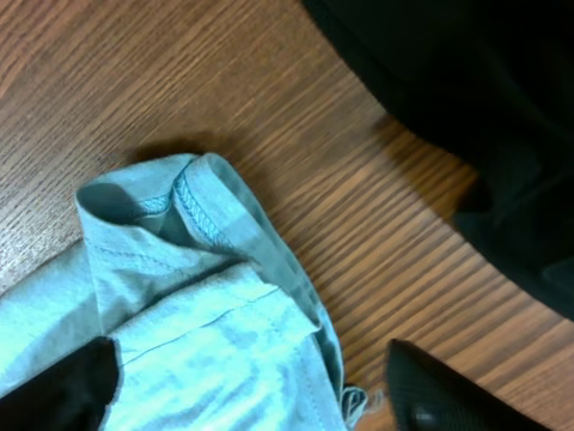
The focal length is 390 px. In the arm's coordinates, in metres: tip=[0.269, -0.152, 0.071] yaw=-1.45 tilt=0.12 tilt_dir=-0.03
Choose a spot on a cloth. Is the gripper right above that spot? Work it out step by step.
Cloth: pixel (179, 280)
Going straight down, the gripper lands at: (250, 250)
Error right in the picture ≈ -0.030 m
Error up in the picture ≈ -0.014 m
Picture right, in the arm's axes = (cos(yaw), sin(yaw)) = (cos(-1.45), sin(-1.45)) = (0.121, -0.993)
Picture up, in the arm's axes = (-sin(yaw), cos(yaw)) = (0.993, 0.121)
Move = error right × picture right + error up × picture up = -0.030 × (0.121, -0.993) + (-0.014) × (0.993, 0.121) = (-0.018, 0.028) m
Target = tip + move = (0.269, -0.152) + (-0.018, 0.028) = (0.251, -0.124) m
Length of the move = √((-0.018)² + 0.028²) = 0.033 m
Lined up (within 0.02 m)? 0.033 ≥ 0.02, so no
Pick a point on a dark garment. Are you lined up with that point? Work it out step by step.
Dark garment: pixel (504, 77)
Going straight down, the gripper lands at: (250, 250)
Error right in the picture ≈ 0.091 m
Error up in the picture ≈ 0.068 m
Picture right, in the arm's axes = (cos(yaw), sin(yaw)) = (cos(-1.45), sin(-1.45)) = (0.121, -0.993)
Picture up, in the arm's axes = (-sin(yaw), cos(yaw)) = (0.993, 0.121)
Move = error right × picture right + error up × picture up = 0.091 × (0.121, -0.993) + 0.068 × (0.993, 0.121) = (0.079, -0.082) m
Target = tip + move = (0.269, -0.152) + (0.079, -0.082) = (0.348, -0.234) m
Length of the move = √(0.079² + (-0.082)²) = 0.114 m
Lined up (within 0.02 m)? 0.114 ≥ 0.02, so no
